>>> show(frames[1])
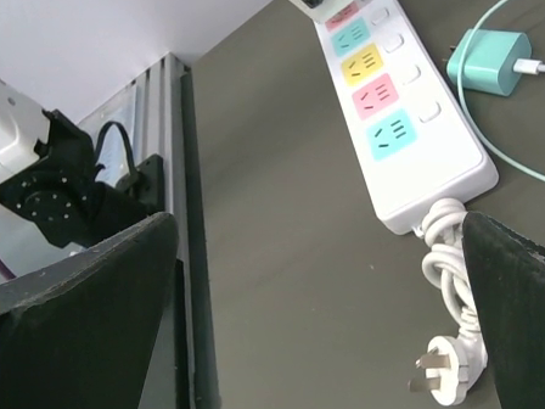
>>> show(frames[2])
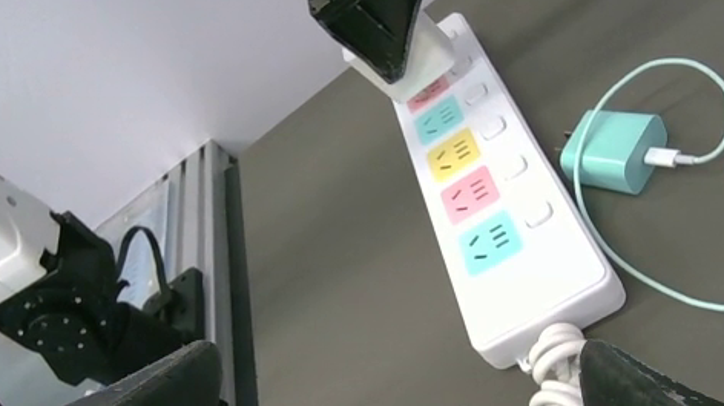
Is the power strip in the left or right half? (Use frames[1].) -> right
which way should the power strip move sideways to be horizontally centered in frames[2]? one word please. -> left
